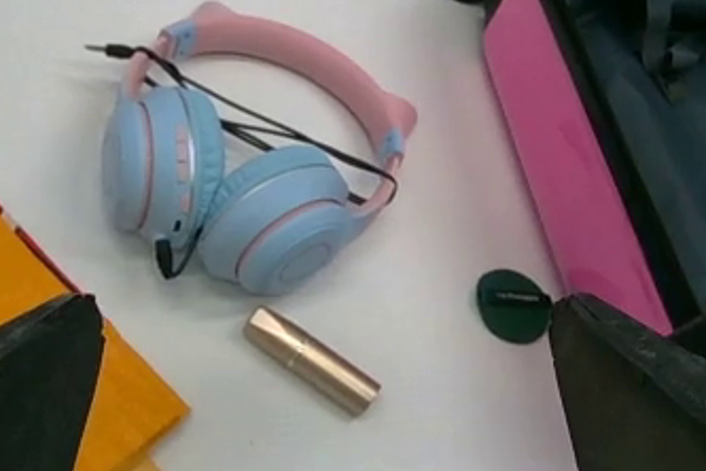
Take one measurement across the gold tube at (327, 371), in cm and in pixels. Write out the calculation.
True size ~ 7.7 cm
Endpoints: (251, 318), (371, 402)
Size in the image = sqrt((371 - 251)**2 + (402 - 318)**2) = 146 px
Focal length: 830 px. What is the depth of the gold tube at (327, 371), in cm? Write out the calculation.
Distance = focal length * true size / size in the image = 830 * 7.7 / 146 = 43.8 cm
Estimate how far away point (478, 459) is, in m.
0.457
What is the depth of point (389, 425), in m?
0.451
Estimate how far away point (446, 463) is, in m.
0.449
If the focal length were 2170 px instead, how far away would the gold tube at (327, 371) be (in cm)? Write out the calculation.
Distance = focal length * true size / size in the image = 2170 * 7.7 / 146 = 114.4 cm
